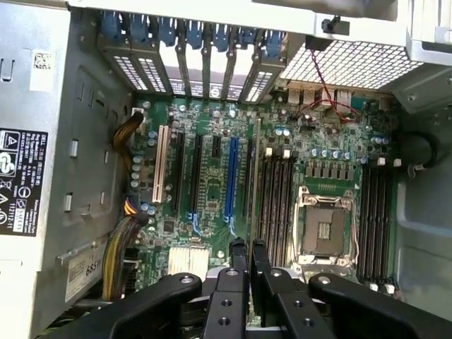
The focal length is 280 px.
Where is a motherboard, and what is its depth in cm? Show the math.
Position in the image: (270, 172)
Edge pixels: (127, 192), (392, 189)
Apparent span = √((392 − 127)² + (192 − 189)²) = 265 px
Actual span ≈ 31.7 cm
Distance = focal length × actual span / apparent span = 280 × 31.7 / 265 = 33.5 cm
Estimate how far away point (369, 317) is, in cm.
8.5
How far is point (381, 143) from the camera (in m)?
0.342
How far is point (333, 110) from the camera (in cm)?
31.8
